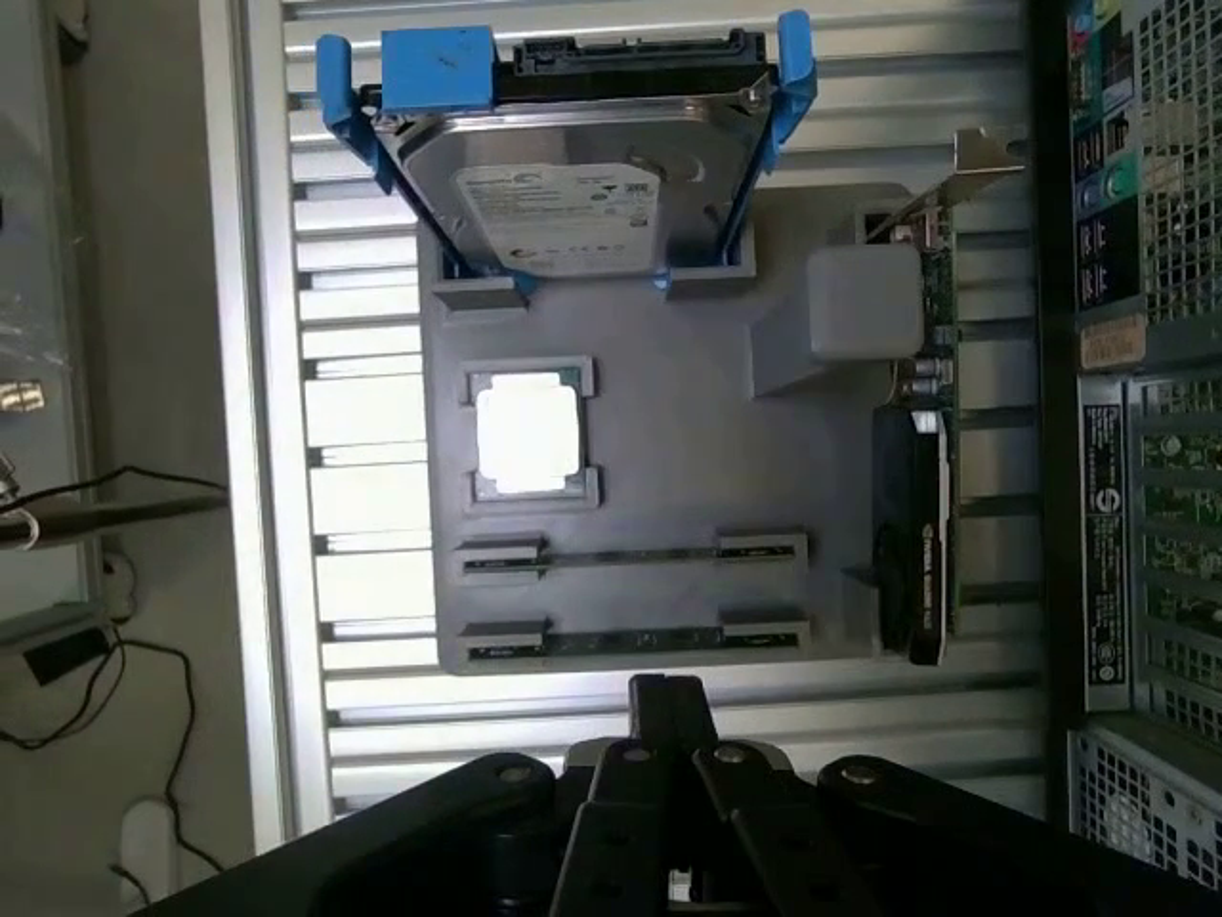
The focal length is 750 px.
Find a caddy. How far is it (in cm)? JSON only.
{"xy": [438, 75], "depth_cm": 17.3}
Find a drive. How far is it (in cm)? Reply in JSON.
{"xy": [571, 193], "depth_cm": 22.7}
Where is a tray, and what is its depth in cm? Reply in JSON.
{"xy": [669, 470], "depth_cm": 32.7}
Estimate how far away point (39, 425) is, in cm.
108.0
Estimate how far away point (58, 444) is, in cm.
108.4
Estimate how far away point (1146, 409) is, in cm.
30.3
